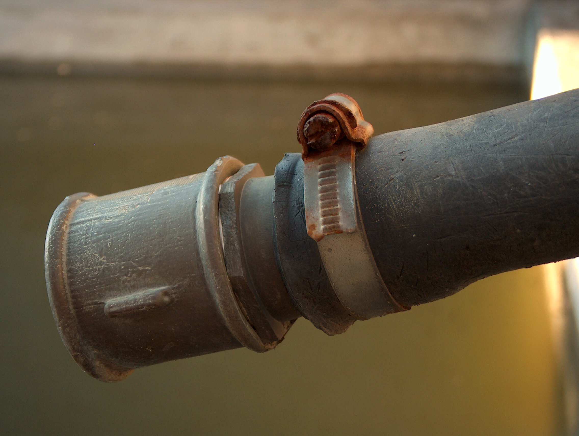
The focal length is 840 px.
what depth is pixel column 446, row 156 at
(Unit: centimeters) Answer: Looks like 18.2 centimeters.
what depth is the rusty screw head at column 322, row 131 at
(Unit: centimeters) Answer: Looks like 18.7 centimeters.
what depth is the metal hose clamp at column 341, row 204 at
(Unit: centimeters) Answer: Looks like 18.4 centimeters.
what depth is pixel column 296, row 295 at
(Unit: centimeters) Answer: Looks like 20.0 centimeters.
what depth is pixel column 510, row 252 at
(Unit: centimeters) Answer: Looks like 17.9 centimeters.
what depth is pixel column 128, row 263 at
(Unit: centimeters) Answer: Looks like 20.4 centimeters.
